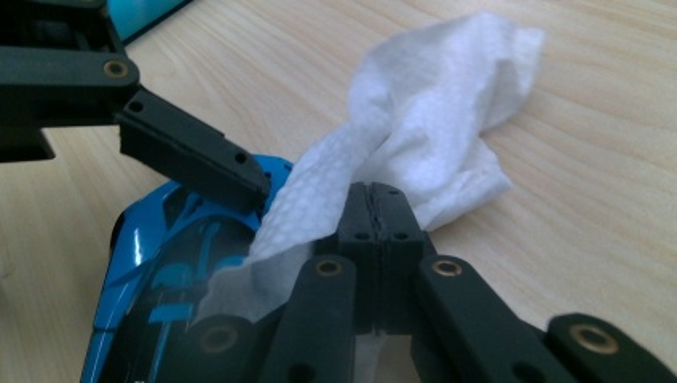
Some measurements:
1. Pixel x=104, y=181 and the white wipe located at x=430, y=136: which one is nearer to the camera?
white wipe located at x=430, y=136
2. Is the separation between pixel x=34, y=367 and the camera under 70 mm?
No.
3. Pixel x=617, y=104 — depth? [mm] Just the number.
125
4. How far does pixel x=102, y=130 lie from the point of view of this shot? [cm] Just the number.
18
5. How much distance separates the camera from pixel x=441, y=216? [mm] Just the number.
101
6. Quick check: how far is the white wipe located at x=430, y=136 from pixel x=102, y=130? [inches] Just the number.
7
